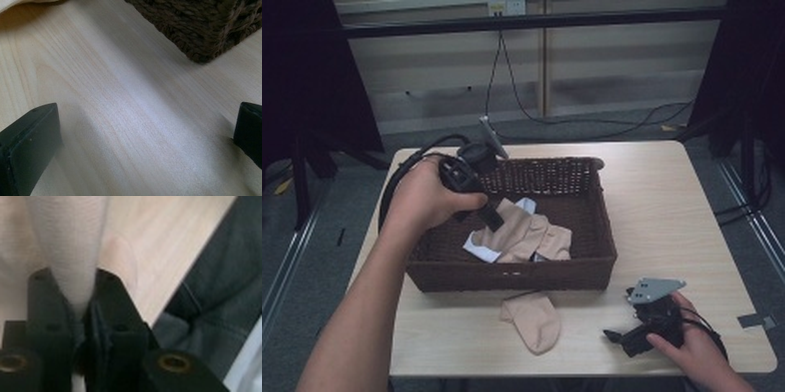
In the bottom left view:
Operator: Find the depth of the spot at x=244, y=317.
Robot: 52.7 cm
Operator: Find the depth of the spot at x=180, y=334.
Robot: 52.7 cm
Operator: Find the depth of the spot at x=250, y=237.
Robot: 52.7 cm
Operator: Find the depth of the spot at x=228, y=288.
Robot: 53.5 cm
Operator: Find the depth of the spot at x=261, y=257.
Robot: 53.0 cm
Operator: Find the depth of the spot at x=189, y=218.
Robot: 38.6 cm
